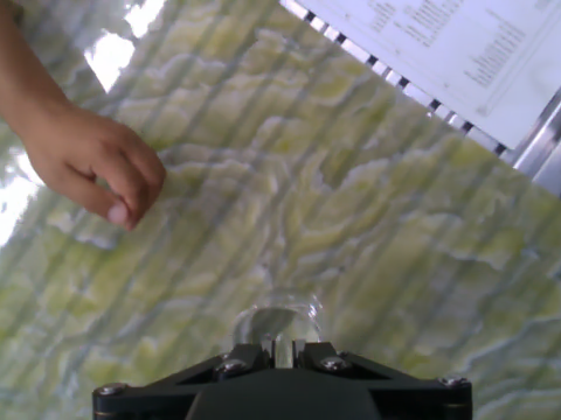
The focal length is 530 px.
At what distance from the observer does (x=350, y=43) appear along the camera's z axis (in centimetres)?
54.5

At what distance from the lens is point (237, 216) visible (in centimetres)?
56.3

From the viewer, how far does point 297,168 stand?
0.56 metres

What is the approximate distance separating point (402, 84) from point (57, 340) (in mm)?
461

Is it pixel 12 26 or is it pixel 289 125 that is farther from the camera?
pixel 289 125

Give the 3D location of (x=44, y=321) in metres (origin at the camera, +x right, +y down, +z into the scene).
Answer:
(-0.258, 0.122, 0.589)

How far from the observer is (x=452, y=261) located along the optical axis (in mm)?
540

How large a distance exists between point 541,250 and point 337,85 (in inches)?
10.53

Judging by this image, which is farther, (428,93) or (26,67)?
(428,93)

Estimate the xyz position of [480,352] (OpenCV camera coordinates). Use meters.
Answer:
(0.205, 0.146, 0.539)

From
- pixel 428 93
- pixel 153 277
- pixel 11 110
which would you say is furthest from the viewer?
pixel 153 277

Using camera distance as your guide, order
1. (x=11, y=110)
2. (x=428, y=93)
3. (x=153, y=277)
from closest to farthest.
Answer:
(x=11, y=110)
(x=428, y=93)
(x=153, y=277)

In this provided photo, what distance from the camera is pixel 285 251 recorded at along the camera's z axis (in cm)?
55.8

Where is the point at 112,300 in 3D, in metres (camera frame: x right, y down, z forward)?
(-0.182, 0.098, 0.580)

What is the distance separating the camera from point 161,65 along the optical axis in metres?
0.57

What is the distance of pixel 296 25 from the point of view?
550 mm

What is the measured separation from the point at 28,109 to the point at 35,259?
0.704 ft

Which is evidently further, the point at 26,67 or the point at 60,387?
the point at 60,387

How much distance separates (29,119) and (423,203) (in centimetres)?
37.3

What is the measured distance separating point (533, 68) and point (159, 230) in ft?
1.38

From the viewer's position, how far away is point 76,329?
58.5 cm

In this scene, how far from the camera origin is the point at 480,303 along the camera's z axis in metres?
0.54

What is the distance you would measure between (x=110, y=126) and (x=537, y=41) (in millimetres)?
421
